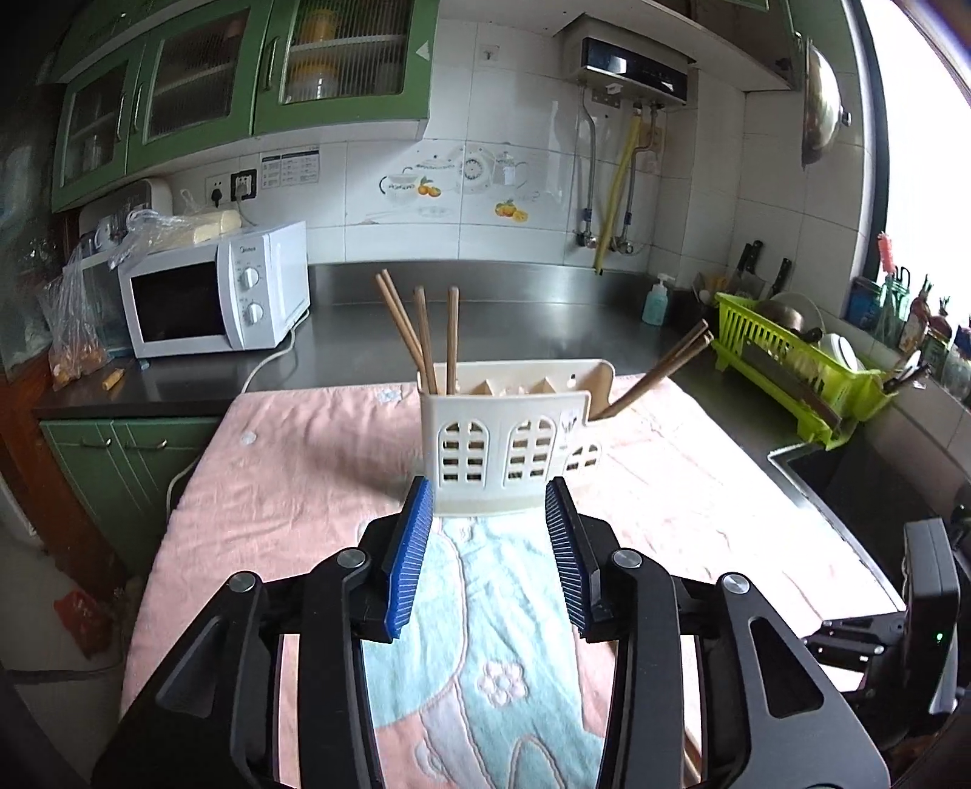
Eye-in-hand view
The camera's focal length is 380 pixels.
<question>Is a leftward sweep from the image centre the one that risks meeting the white microwave at column 237, row 291?</question>
<answer>Yes</answer>
<question>With sorted(objs, key=lambda o: -o.x), would the soap bottle at column 655, row 305 appear after or before a detection at the image's centre column?</question>
<answer>Before</answer>
<question>Which thirds line could the white microwave at column 237, row 291 reach without crossing the centre of the frame: left or right?</question>
<answer>Left</answer>
